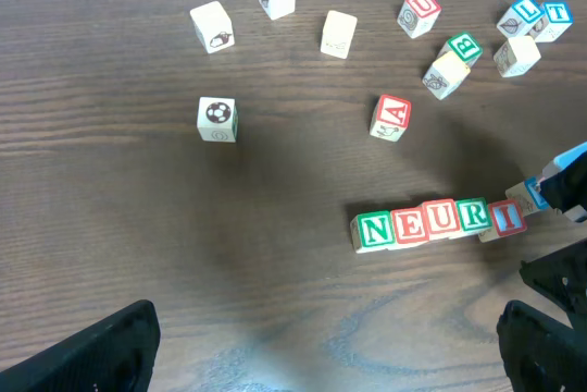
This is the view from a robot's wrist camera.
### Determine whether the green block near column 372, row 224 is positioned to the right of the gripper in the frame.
Yes.

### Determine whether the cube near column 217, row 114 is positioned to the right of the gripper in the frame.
No.

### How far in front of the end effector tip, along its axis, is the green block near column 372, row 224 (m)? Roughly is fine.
That'd be 0.19 meters.

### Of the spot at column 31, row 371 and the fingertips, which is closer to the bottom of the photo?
The spot at column 31, row 371 is closer to the bottom edge than the fingertips.

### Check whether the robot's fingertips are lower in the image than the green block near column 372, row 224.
Yes.

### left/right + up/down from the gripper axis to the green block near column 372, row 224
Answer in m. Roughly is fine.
You'd move 0.04 meters to the right and 0.08 meters down.

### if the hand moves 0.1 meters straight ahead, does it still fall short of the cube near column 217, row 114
Yes.

